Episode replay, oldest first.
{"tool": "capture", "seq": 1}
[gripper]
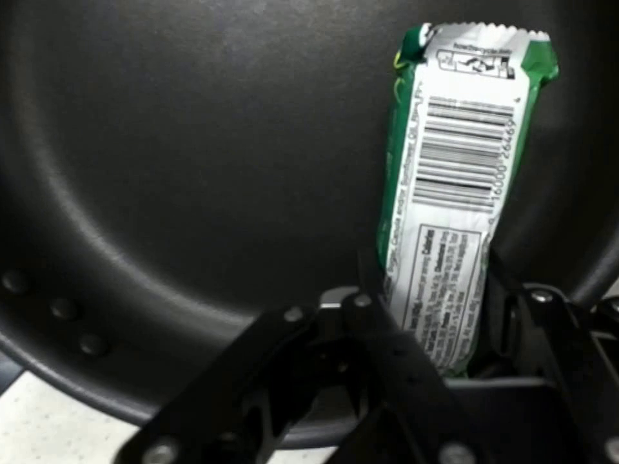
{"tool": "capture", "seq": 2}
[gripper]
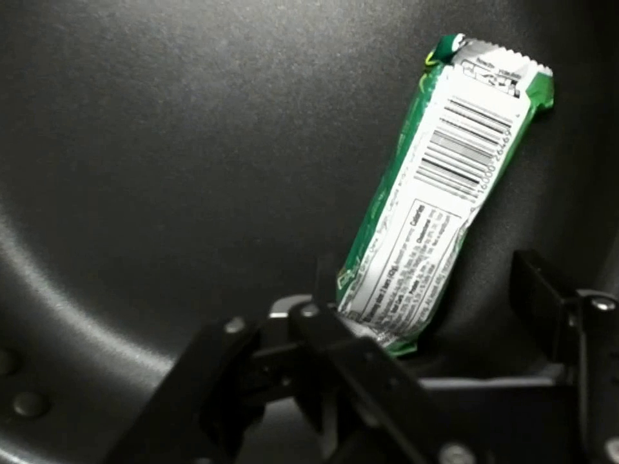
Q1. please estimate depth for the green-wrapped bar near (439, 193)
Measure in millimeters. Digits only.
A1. 162

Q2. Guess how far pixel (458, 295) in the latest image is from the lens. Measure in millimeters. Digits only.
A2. 190

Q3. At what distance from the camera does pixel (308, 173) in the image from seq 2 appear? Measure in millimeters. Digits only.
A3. 193

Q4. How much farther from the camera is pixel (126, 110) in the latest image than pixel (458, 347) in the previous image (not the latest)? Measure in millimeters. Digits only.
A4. 39

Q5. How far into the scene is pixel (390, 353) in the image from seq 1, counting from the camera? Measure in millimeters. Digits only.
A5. 95

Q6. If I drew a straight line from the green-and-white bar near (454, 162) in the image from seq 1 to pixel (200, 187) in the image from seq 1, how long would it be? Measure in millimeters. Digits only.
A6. 121

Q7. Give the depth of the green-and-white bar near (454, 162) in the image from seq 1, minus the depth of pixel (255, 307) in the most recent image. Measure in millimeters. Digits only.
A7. -69

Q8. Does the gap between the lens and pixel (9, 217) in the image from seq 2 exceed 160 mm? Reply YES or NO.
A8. YES

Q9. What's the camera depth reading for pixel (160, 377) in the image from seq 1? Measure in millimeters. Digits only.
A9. 204

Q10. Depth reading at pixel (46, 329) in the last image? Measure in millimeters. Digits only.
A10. 210

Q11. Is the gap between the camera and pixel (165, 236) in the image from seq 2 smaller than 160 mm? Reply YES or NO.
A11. NO

